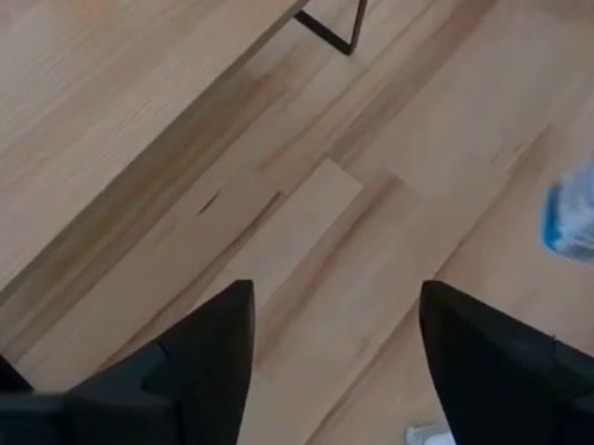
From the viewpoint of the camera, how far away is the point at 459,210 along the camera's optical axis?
415 mm

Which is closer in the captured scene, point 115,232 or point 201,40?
point 201,40

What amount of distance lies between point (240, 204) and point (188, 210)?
44mm

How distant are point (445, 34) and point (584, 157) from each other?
17.1cm

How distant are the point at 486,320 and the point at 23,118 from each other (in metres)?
0.273

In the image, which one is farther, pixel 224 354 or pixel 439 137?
pixel 439 137

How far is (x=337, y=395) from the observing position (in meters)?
0.373

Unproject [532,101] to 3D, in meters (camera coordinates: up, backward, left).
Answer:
(0.112, -0.445, -0.219)

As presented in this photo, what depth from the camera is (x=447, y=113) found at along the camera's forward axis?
439 millimetres

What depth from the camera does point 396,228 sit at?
1.342ft

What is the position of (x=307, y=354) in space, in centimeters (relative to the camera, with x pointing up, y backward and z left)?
(-10.4, -38.0, -0.8)

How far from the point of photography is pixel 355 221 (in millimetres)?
410

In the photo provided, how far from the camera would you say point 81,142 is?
266 millimetres

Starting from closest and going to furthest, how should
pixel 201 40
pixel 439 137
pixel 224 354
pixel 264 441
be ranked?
pixel 224 354 → pixel 201 40 → pixel 264 441 → pixel 439 137

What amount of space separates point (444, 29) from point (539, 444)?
46.7 cm

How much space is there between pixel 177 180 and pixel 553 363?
37.7 cm

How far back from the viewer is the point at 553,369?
2.58 inches

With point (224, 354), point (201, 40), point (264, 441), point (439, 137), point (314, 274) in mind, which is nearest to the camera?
point (224, 354)

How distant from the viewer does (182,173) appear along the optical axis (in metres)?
0.415

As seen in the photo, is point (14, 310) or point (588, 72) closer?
point (14, 310)

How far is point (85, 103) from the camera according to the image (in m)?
0.271

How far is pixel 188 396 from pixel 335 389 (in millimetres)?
334

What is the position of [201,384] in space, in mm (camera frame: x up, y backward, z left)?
(-22, -66, 13)
